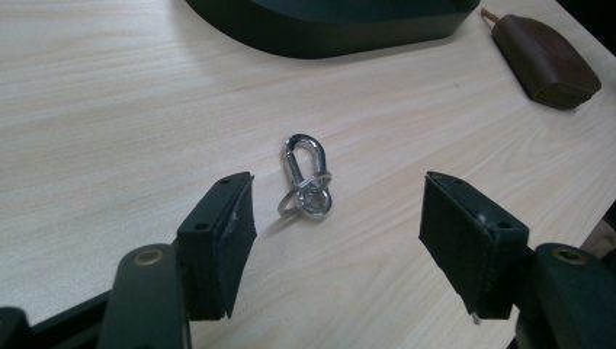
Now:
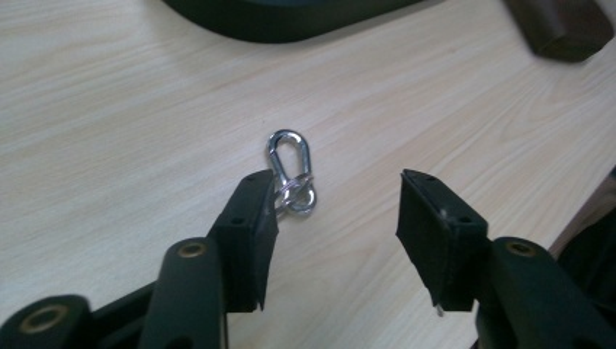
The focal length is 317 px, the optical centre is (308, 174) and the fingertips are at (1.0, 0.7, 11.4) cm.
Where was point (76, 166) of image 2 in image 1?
[88, 145]
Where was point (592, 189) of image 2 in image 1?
[592, 226]
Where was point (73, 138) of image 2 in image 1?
[89, 118]
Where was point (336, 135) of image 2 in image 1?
[350, 147]
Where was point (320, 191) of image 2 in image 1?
[334, 197]
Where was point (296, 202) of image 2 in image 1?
[311, 204]
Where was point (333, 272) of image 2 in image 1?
[346, 280]
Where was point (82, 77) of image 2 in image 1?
[106, 63]
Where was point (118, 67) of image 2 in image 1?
[143, 59]
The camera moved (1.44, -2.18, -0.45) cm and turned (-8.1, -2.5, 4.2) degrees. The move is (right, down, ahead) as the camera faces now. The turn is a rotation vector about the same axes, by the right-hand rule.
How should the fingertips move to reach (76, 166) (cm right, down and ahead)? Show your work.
Same point in image 1: (88, 145)
Lens distortion: small
Corrected for the turn = (88, 145) rotated by (8.1, 2.5, -4.2) degrees = (101, 116)
Disparity in y = 116 - 166 = -50 px
Pixels from centre = 116 - 174 = -58 px
Depth = (focal length × move down - pixels from centre × move ahead) / disparity = (317 × (-2.18) - (-58) × (-0.45)) / (-50) = (-691.06 - 26.1) / (-50) = -717.16 / (-50) = 14.3 cm
Right of the camera = (x - centre x) × depth / focal length = (76 - 308) × 14.3 / 317 = -10.5 cm
Down from the camera = (y - centre y) × depth / focal length = (166 - 174) × 14.3 / 317 = -0.4 cm
Offset = (right, down, depth) - fingertips = (-10.5, -0.4, 14.3) - (1.0, 0.7, 11.4) = (-11.5, -1.1, 2.9) cm
Between the fingers? no
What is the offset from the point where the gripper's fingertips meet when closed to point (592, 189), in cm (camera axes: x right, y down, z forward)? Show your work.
Same point in image 1: (592, 226)
Lens distortion: small
Corrected for the turn = (592, 226) rotated by (8.1, 2.5, -4.2) degrees = (617, 160)
Disparity in y = 160 - 189 = -29 px
Pixels from centre = 160 - 174 = -14 px
Depth = (focal length × move down - pixels from centre × move ahead) / disparity = (317 × (-2.18) - (-14) × (-0.45)) / (-29) = (-691.06 - 6.3) / (-29) = -697.36 / (-29) = 24.0 cm
Right of the camera ≈ 21.8 cm
Down from the camera ≈ 1.1 cm
Offset = (right, down, depth) - fingertips = (21.8, 1.1, 24.0) - (1.0, 0.7, 11.4) = (20.8, 0.4, 12.6) cm
Between the fingers? no
